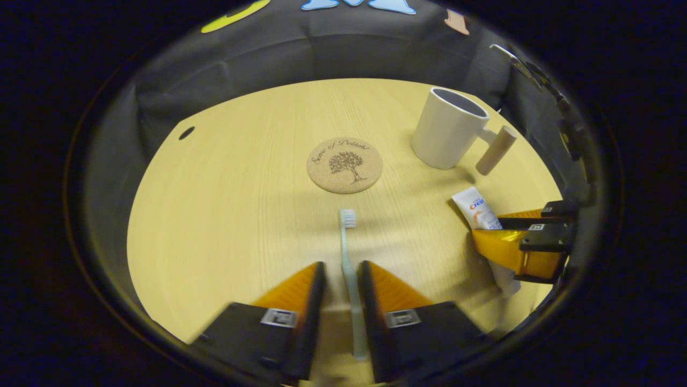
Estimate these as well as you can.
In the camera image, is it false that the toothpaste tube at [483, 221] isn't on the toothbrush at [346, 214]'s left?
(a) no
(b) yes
(a) no
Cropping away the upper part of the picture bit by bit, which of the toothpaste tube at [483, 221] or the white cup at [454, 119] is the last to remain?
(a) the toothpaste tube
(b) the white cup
(a) the toothpaste tube
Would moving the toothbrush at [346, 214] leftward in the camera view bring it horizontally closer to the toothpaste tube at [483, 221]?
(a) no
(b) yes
(a) no
